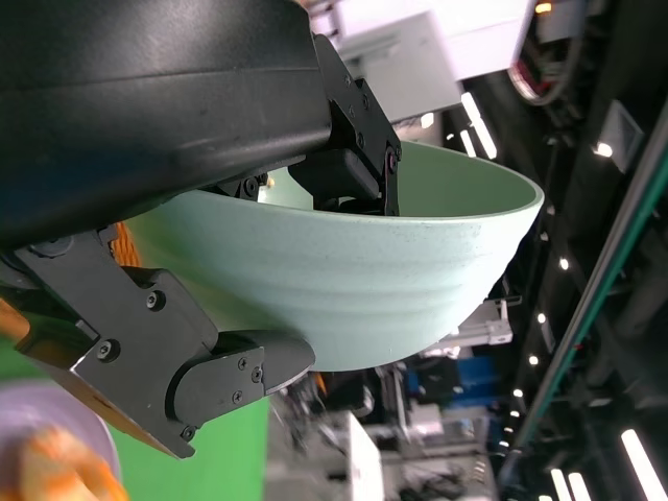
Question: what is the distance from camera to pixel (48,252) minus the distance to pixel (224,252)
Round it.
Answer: -2 in.

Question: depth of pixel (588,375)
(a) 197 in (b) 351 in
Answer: a

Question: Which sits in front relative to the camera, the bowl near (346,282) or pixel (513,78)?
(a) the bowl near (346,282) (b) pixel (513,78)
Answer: a

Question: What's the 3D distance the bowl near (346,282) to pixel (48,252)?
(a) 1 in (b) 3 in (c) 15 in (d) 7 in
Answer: b

